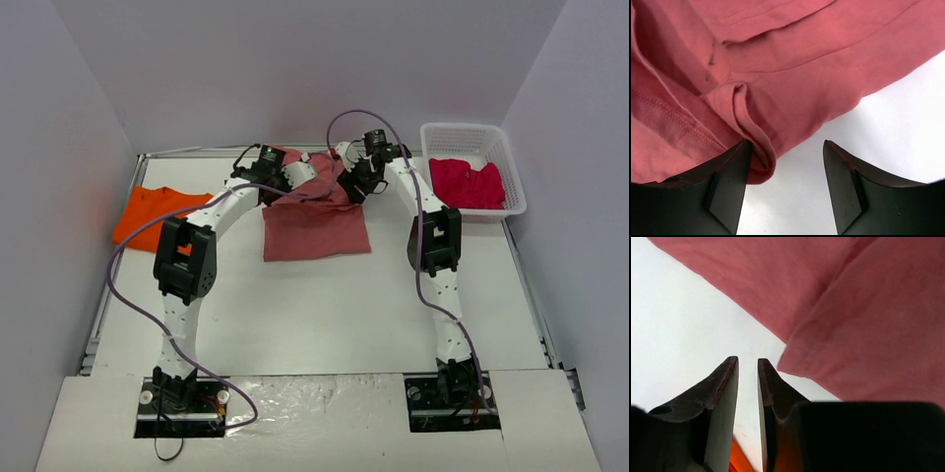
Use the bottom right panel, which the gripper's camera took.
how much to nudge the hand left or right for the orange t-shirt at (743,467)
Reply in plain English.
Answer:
Laterally, the orange t-shirt at (743,467) lies away from the gripper tips by 1.0 cm to the left.
